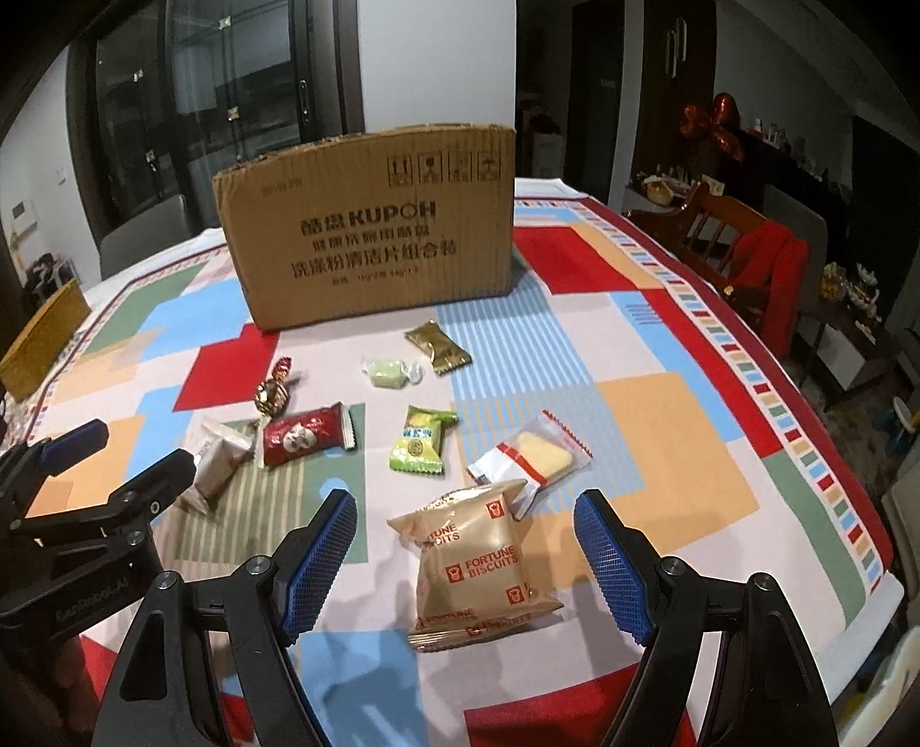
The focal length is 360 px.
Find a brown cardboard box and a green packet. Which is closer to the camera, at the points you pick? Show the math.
Brown cardboard box: pixel (356, 224), depth ≈ 23.2 cm
Green packet: pixel (417, 452), depth ≈ 19.3 cm
Compare the depths: 19.3 < 23.2
Closer: green packet
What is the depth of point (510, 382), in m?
0.240
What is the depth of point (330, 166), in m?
0.195
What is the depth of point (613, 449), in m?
0.201
